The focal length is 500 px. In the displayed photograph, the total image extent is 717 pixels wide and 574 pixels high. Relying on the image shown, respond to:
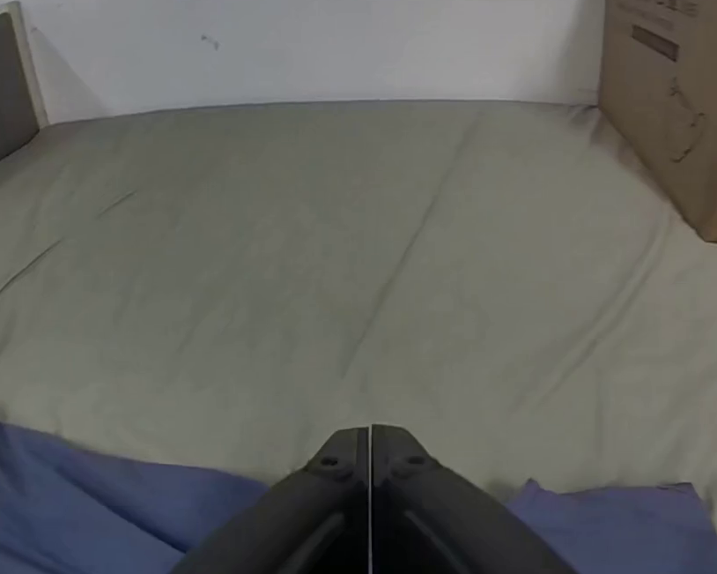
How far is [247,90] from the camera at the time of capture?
45.29 inches

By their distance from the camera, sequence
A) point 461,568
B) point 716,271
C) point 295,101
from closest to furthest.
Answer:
point 461,568, point 716,271, point 295,101

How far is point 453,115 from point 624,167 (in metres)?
0.386

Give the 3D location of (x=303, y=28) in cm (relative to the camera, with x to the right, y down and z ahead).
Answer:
(-13.0, -59.1, 104.4)

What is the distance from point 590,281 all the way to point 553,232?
107mm

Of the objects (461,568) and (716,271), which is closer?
(461,568)

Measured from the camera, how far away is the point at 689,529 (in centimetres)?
28.6

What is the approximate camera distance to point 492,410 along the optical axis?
402 millimetres

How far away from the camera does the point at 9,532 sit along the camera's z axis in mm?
304

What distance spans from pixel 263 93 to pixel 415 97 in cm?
37.3

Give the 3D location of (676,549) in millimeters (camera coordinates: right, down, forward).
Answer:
(218, 191, 277)

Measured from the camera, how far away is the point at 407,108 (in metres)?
1.045

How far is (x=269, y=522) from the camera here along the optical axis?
7.7 cm

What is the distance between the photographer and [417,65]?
1066mm

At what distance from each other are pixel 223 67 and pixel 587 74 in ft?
2.892

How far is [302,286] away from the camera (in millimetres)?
550

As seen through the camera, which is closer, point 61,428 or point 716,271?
point 61,428

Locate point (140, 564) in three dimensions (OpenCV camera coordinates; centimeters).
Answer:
(-15.0, 19.7, 29.8)

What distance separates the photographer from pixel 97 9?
3.447 feet

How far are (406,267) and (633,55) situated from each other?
664 mm

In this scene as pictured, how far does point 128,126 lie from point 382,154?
683 millimetres

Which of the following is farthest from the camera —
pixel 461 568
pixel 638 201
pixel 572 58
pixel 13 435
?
pixel 572 58

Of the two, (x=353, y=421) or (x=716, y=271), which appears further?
(x=716, y=271)
